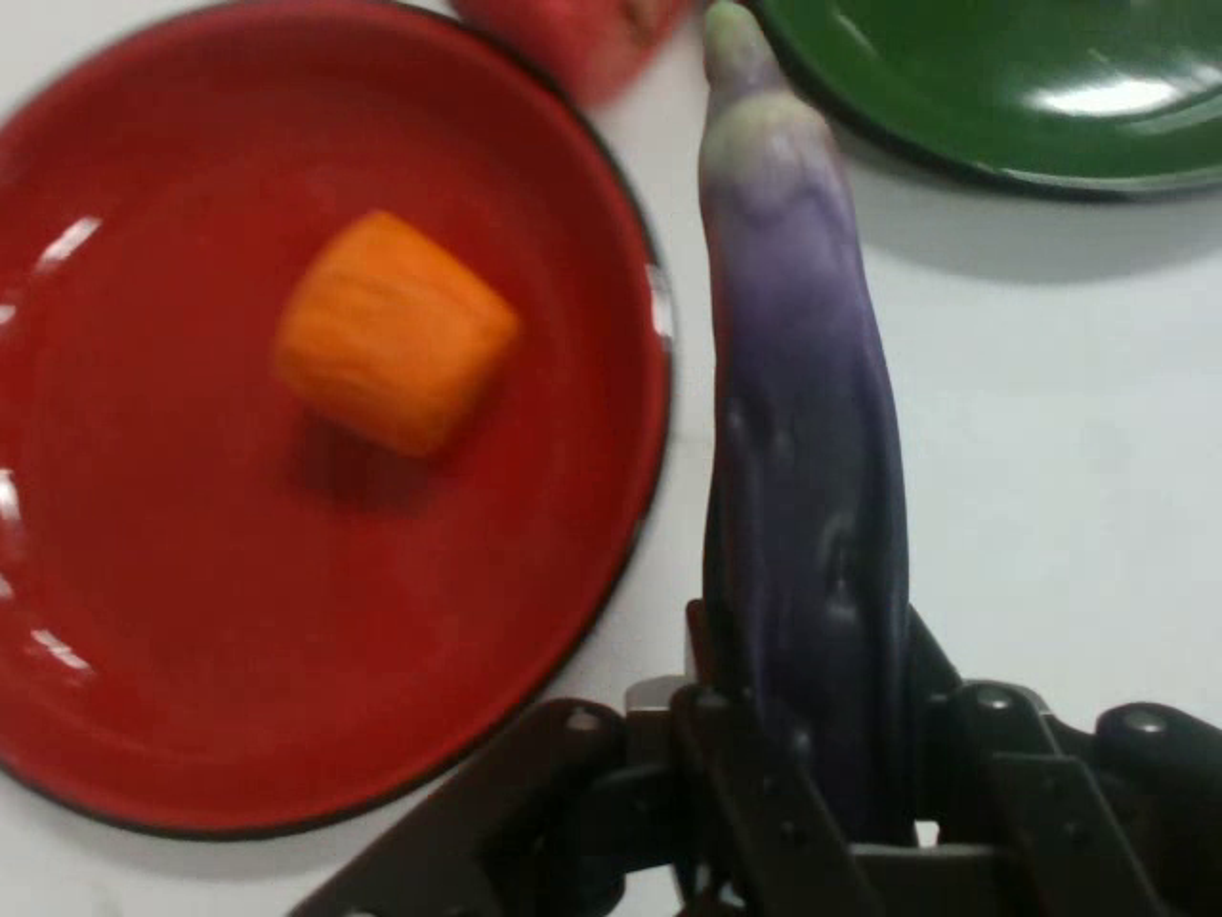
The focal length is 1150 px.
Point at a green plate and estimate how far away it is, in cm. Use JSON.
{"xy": [993, 86], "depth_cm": 33.4}
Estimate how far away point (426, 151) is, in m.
0.340
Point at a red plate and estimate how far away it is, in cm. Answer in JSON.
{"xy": [174, 631], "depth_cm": 32.0}
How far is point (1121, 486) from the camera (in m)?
0.308
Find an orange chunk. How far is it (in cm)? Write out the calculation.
Location: (392, 331)
Opposite edges: (304, 275), (477, 397)
Apparent size = sqrt((477 - 304)^2 + (397 - 275)^2) = 212 px
True size ≈ 5.2 cm
Depth = focal length * true size / apparent size = 1150 * 5.2 / 212 = 28.2 cm
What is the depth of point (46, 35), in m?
0.358
